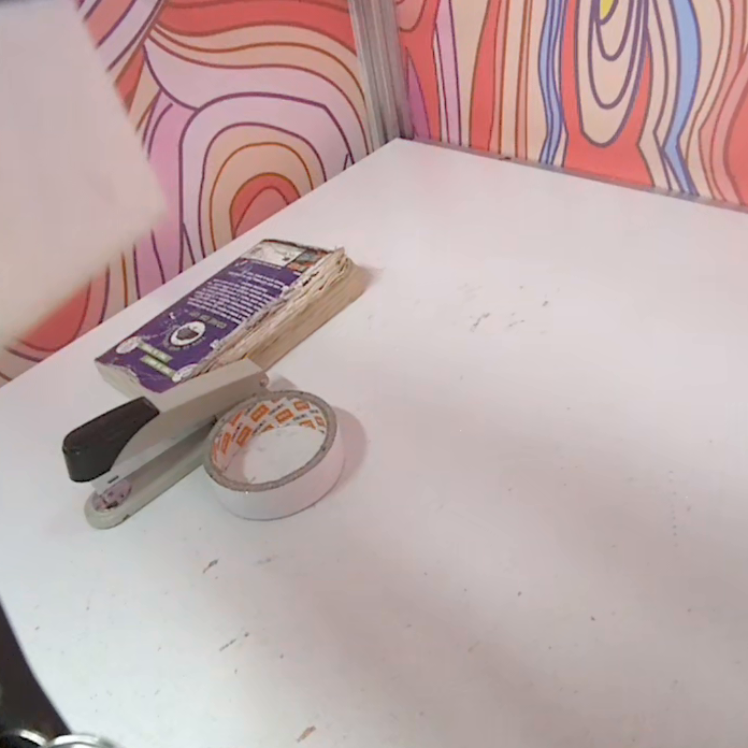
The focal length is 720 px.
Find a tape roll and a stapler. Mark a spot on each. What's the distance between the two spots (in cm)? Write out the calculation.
Tape roll: at (278, 457), depth ≈ 47.3 cm
Stapler: at (143, 443), depth ≈ 47.3 cm
Gap across the image ≈ 8.9 cm
Depth gap = 47.3 − 47.3 = 0.0 cm
Total distance = √(gap across the image² + depth gap²) = √(8.9² + 0.0²) = 8.9 cm
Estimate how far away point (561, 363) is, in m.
0.486
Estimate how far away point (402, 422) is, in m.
0.483
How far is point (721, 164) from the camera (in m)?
0.591
